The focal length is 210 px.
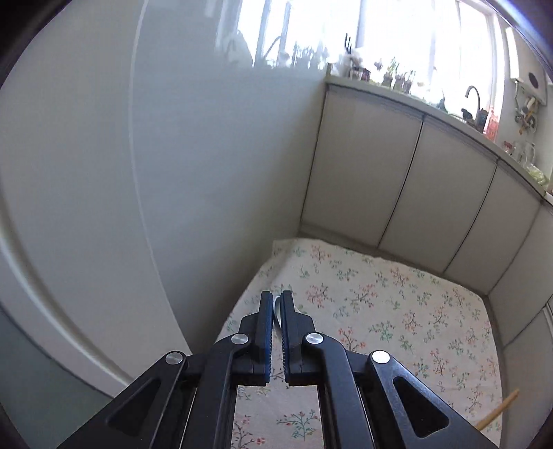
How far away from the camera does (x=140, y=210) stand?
83 millimetres

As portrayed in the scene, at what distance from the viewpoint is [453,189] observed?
64.4cm

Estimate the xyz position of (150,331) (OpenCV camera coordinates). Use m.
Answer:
(-0.082, 0.057, 0.110)

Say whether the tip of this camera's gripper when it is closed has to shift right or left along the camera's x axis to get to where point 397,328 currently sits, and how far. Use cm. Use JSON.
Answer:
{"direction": "right", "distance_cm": 22.0}

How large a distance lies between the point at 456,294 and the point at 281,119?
62.7cm

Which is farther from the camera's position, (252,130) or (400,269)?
(400,269)

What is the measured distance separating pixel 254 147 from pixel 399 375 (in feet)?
1.411

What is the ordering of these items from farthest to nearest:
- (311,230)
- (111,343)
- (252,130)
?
(311,230) > (252,130) > (111,343)

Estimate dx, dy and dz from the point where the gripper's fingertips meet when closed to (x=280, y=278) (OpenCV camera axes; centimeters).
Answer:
(0.6, 2.9, 24.5)

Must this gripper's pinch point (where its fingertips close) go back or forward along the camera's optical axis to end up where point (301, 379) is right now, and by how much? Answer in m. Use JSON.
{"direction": "back", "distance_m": 0.061}

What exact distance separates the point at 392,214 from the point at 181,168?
0.862m

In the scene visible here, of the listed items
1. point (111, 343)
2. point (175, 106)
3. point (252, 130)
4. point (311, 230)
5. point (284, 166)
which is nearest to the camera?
point (111, 343)

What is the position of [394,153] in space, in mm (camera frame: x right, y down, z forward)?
(463, -353, 701)

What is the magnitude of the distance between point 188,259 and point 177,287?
53 mm

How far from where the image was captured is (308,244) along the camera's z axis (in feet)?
1.597

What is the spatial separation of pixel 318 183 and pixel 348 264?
22.11 inches

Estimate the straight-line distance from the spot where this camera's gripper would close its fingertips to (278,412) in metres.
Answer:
0.189

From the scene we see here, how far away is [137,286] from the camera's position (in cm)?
9.4

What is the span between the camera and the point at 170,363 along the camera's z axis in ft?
0.205

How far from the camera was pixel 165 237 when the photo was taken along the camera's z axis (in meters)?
0.264

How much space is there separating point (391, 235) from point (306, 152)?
1.761 ft

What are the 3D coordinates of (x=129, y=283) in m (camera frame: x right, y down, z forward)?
(-0.075, 0.020, 0.087)

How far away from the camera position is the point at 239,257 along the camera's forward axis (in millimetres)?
533

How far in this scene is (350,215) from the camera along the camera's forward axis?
3.030 feet

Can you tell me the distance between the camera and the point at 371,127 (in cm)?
68.7

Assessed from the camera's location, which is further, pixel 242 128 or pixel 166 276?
pixel 242 128

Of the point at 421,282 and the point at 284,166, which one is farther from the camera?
the point at 284,166
